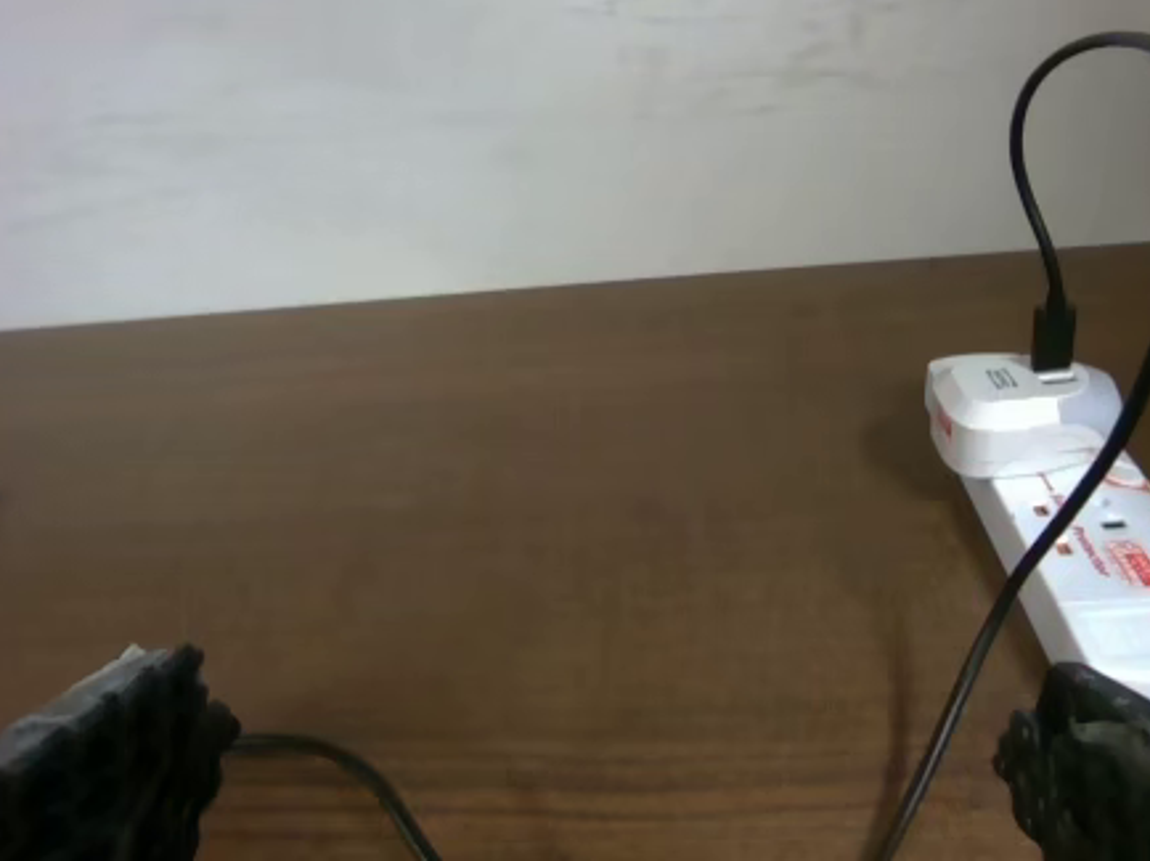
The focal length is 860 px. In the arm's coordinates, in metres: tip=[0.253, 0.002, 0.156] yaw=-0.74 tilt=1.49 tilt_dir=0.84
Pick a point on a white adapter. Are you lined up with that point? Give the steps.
White adapter: at (1138, 607)
Where the gripper would land if it went straight down: below the picture
Error right in the picture ≈ 0.154 m
Error up in the picture ≈ 0.144 m
Picture right, in the arm's axes = (cos(yaw), sin(yaw)) = (cos(-0.74), sin(-0.74)) = (0.738, -0.674)
Picture up, in the arm's axes = (-sin(yaw), cos(yaw)) = (0.674, 0.738)
Move = error right × picture right + error up × picture up = 0.154 × (0.738, -0.674) + 0.144 × (0.674, 0.738) = (0.211, 0.002) m
New position = tip + move = (0.253, 0.002) + (0.211, 0.002) = (0.464, 0.004) m
Distance to move = √(0.211² + 0.002²) = 0.211 m
Lined up (within 0.02 m)? 0.211 ≥ 0.02, so no
